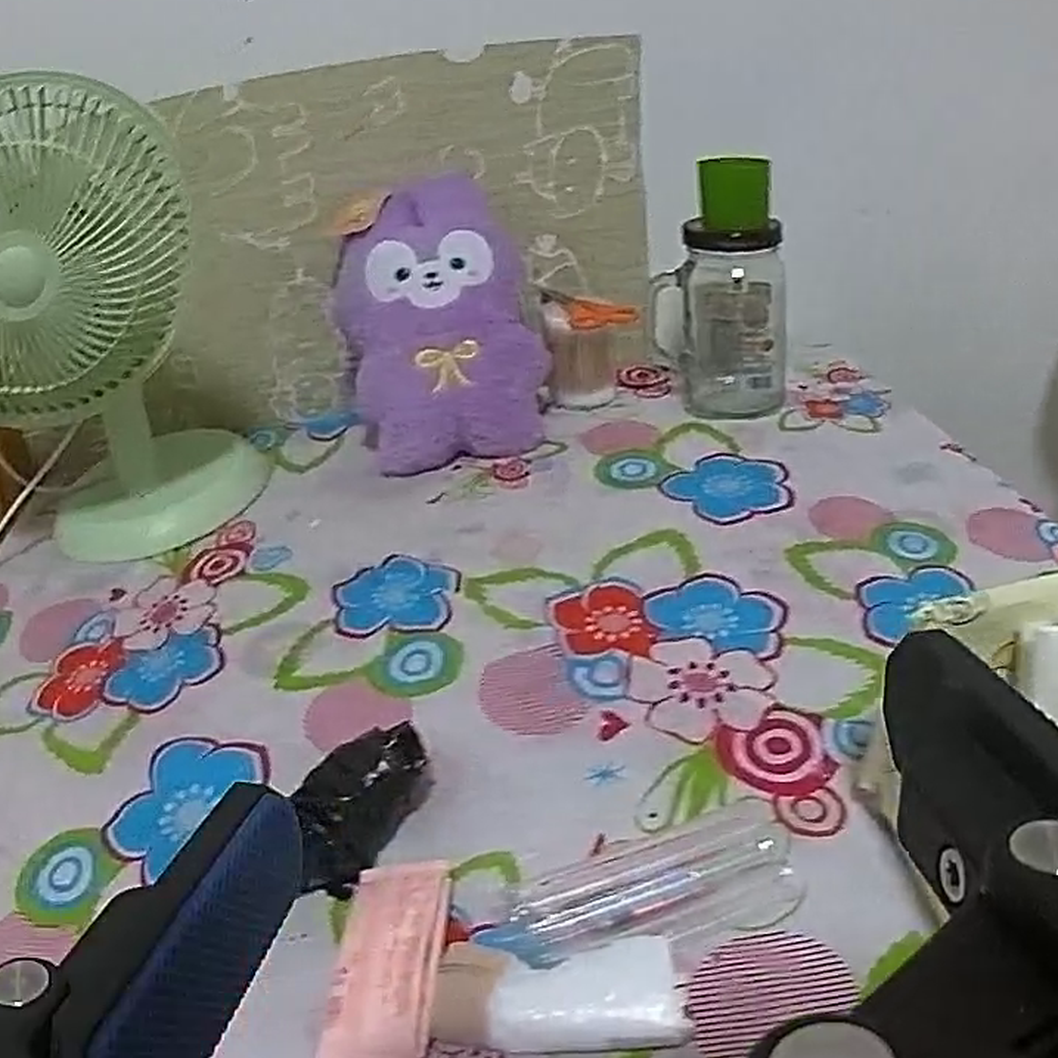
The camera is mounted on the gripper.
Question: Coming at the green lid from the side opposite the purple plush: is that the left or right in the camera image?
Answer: Right.

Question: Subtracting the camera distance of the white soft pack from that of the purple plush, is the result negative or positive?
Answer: Positive.

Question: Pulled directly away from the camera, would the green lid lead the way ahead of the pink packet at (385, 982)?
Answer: Yes.

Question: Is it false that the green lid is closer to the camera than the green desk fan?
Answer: Yes.

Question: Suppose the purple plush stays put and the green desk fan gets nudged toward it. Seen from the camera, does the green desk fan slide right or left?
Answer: Right.

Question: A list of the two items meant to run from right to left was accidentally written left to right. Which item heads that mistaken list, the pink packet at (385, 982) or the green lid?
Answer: The pink packet.

